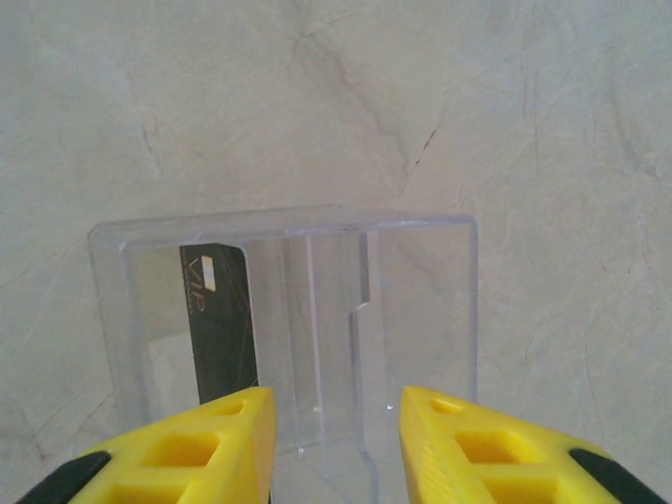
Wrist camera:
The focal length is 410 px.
Input: Lateral shift needed to align the end effector with the dark card at (221, 314)? Give it in mm. A rough figure will do. Number only. Positive means right.
Output: -40
Input: camera to the dark card at (221, 314) distance pls
Give it in mm. A rough figure will do. Number only.
Output: 142
